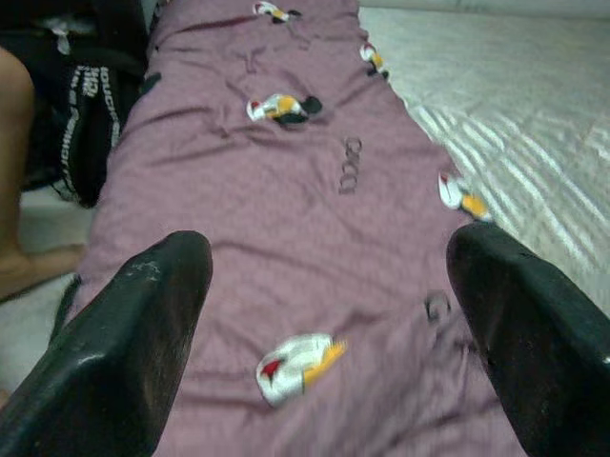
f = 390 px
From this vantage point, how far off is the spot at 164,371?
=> approximately 7.4 cm
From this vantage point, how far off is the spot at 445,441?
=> approximately 28.5 cm
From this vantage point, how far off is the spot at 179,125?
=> approximately 60.3 cm
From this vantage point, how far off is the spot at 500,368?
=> approximately 7.8 cm
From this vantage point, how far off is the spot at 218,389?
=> approximately 30.5 cm
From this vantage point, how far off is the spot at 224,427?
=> approximately 28.6 cm
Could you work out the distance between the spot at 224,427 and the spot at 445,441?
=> approximately 16.2 cm
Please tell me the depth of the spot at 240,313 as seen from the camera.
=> approximately 35.8 cm
